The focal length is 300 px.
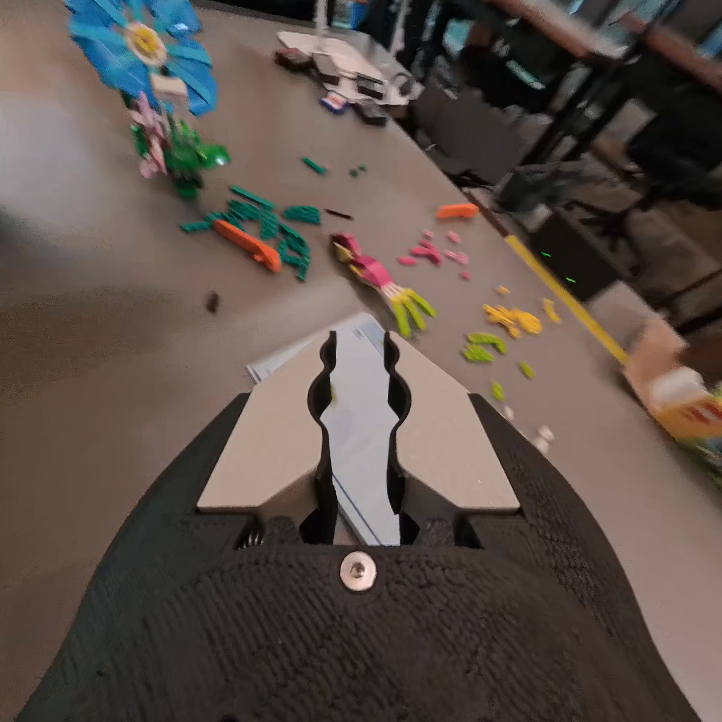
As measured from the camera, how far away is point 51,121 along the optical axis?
30.1 cm

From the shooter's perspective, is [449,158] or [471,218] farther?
[449,158]

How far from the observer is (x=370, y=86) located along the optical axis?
0.53 m

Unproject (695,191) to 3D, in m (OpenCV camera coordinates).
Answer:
(1.736, -0.879, 1.572)

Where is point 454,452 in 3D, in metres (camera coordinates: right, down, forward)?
(0.023, 0.023, 0.076)

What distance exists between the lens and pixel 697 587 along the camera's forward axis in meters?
0.27

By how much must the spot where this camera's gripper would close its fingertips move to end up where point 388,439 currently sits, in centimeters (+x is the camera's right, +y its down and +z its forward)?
(2.3, 7.7, 9.0)

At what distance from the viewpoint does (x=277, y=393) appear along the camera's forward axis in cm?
9.6

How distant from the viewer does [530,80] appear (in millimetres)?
1826

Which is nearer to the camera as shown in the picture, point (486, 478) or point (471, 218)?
point (486, 478)

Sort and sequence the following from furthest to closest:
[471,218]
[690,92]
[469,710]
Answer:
[690,92]
[471,218]
[469,710]

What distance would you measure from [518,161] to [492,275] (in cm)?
26.8

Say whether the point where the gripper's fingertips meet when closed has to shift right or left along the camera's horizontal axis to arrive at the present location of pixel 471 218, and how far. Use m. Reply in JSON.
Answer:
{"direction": "right", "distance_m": 0.166}

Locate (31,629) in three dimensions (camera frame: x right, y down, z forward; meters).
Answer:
(-0.161, 0.131, 0.148)

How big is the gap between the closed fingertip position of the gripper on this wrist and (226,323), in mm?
153

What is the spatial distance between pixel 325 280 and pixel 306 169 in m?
0.18

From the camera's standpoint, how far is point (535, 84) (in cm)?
181.9

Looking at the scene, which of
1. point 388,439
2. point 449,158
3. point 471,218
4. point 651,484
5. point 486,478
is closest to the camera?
point 486,478

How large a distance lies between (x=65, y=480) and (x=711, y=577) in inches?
20.46

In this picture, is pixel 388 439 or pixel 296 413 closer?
pixel 296 413

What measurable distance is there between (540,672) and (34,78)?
576 mm

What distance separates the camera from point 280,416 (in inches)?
3.41

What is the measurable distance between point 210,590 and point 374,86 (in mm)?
721

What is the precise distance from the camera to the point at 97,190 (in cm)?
27.9

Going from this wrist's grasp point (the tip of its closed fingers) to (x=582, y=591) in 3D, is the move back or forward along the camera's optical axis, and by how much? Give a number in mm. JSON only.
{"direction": "back", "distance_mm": 102}

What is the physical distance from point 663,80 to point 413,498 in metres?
1.81

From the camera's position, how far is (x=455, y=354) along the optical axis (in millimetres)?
315
